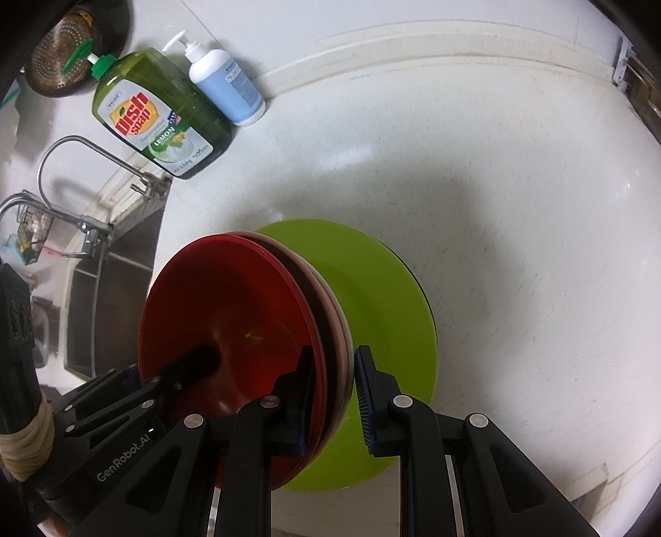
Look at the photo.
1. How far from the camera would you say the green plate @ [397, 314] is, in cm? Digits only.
16.3
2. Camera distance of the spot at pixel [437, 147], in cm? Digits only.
20.6
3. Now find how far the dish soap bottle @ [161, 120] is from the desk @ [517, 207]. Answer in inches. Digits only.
15.4
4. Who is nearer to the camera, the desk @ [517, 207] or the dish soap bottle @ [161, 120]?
desk
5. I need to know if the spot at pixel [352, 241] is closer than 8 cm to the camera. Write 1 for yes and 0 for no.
0
